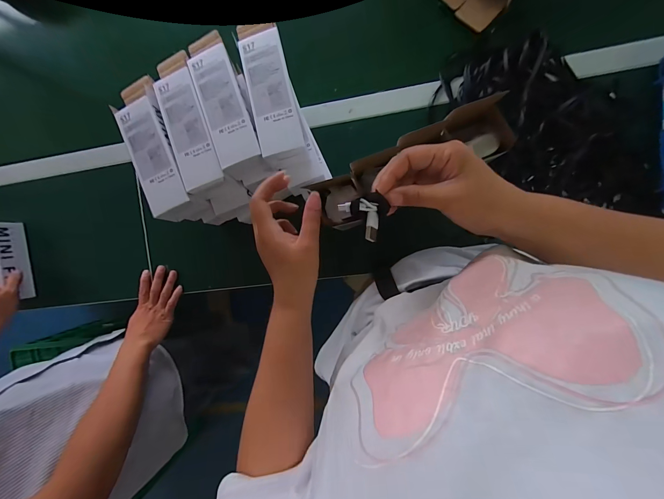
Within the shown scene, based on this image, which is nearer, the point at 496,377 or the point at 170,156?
the point at 496,377

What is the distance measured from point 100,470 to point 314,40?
752 mm

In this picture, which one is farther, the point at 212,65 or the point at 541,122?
the point at 541,122

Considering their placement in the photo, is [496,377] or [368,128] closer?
[496,377]

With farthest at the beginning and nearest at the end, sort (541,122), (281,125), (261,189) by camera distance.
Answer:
(541,122), (281,125), (261,189)

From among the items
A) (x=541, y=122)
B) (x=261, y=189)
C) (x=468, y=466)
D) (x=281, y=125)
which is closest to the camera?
(x=468, y=466)

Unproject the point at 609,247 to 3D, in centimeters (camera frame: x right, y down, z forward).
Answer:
(23.4, -0.2, 25.5)

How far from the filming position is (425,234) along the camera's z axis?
0.46 m

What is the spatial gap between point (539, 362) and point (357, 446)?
110 millimetres

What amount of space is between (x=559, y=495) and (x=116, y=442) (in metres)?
0.57

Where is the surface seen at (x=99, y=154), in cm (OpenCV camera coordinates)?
(-88.8, -36.4, 115.3)

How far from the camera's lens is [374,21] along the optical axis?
526mm

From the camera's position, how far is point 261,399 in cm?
34.9

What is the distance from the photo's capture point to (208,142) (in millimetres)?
436

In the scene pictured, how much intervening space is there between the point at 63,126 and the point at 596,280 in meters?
1.42

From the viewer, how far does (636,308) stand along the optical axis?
0.15m

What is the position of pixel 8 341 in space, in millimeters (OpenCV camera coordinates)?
(-1186, 336, 1110)

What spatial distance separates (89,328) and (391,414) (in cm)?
171.8

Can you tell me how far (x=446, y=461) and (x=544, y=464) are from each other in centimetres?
4.3

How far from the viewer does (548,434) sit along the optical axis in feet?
0.48

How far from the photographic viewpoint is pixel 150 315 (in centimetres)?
63.1

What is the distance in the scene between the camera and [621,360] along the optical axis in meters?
0.14

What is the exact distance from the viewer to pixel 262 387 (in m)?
0.35
